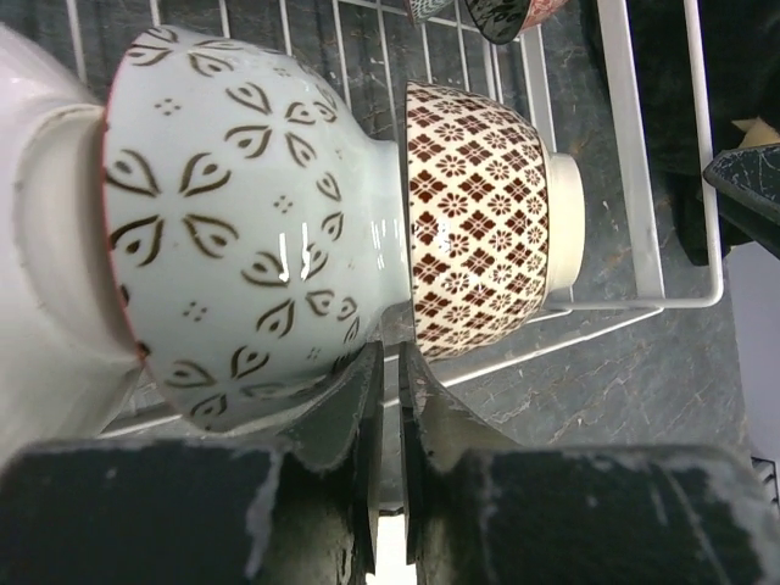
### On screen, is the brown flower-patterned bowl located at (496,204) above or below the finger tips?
above

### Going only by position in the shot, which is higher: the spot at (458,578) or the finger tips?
the finger tips

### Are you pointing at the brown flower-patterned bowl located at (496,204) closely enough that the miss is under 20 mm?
no

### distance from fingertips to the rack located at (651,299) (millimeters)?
163 mm

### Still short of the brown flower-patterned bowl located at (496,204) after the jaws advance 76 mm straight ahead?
no

